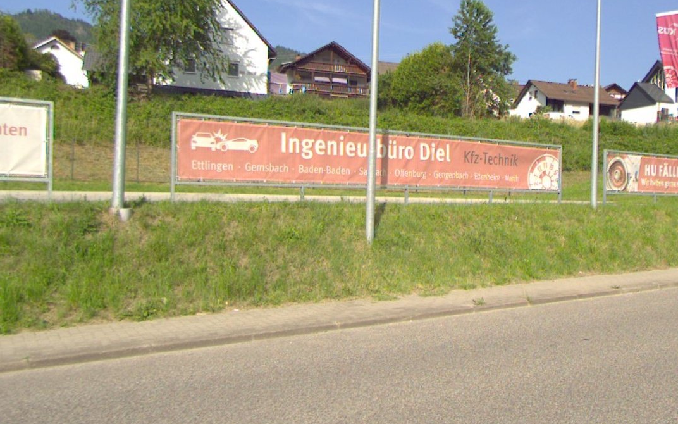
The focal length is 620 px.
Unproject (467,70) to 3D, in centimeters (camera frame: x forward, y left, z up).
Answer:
(5255, -1106, 1167)

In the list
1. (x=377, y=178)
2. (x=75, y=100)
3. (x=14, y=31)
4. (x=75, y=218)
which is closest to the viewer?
(x=75, y=218)

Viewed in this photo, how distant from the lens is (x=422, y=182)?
11443mm

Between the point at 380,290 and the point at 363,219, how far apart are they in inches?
50.5

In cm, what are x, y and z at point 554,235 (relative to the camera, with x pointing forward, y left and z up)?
(1162, -412, -42)

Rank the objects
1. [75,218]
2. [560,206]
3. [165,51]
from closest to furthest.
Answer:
[75,218] < [560,206] < [165,51]

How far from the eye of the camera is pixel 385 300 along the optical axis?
26.2 ft

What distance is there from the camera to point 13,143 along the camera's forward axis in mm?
8081

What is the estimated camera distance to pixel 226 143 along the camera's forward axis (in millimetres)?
9495

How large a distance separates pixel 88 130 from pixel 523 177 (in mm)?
32187

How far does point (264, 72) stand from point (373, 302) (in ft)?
158

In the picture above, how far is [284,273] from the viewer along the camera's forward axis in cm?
847

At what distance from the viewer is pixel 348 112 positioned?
45.2 metres

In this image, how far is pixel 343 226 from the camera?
9.51 meters

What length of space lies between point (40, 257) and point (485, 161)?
8.11 metres

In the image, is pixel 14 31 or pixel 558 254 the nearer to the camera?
pixel 558 254

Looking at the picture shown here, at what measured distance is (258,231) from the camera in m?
8.77

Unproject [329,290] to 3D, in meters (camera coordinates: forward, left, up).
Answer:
(8.35, 0.12, -1.00)

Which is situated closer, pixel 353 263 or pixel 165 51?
pixel 353 263

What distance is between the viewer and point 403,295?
27.3ft

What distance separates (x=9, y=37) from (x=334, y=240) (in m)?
45.0

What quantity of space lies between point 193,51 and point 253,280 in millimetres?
38140

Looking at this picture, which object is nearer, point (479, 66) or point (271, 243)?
point (271, 243)
